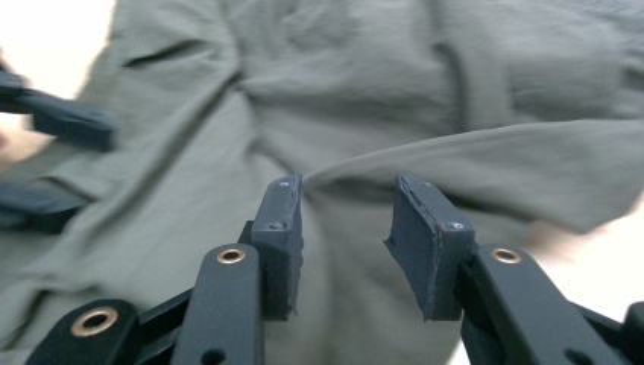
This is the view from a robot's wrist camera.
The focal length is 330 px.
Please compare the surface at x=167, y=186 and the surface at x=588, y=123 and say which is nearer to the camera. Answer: surface at x=588, y=123
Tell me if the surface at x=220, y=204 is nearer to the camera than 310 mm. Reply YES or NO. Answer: YES
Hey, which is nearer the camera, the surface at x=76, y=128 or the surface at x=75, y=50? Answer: surface at x=76, y=128
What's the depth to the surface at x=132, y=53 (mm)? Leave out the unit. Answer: 220
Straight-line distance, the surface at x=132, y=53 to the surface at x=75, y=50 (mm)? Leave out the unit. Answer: 75
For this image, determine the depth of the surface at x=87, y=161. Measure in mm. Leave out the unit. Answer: 180
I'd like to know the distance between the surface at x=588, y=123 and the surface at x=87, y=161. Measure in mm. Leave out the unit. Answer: 242
